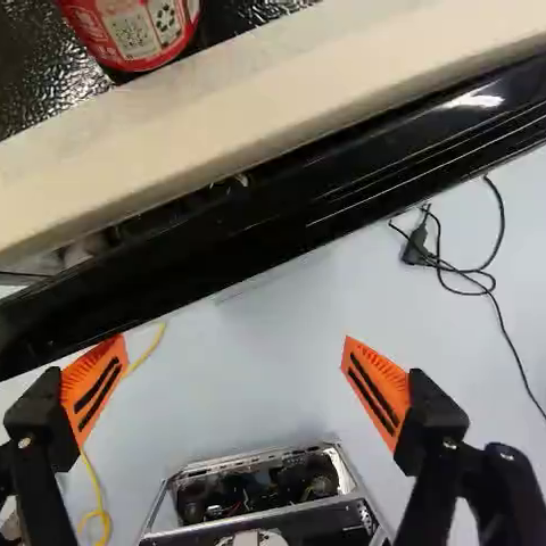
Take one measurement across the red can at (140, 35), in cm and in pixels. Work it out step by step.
Real size ~ 4.9 cm
Edge pixels: (79, 35), (192, 35)
Size in the image = 192 - 79 = 113 px
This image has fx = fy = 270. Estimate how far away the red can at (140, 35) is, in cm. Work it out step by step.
Distance from the camera = focal length * real size / size in the image = 270 * 4.9 / 113 = 11.7 cm
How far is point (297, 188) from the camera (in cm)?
13.9
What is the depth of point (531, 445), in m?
0.862
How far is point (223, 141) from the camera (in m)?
0.126
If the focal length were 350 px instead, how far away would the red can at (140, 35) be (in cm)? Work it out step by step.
Distance from the camera = focal length * real size / size in the image = 350 * 4.9 / 113 = 15.2 cm
